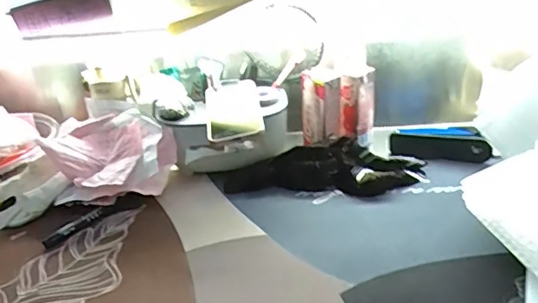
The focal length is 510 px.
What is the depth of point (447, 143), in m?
0.823
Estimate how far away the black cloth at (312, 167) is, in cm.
79.6
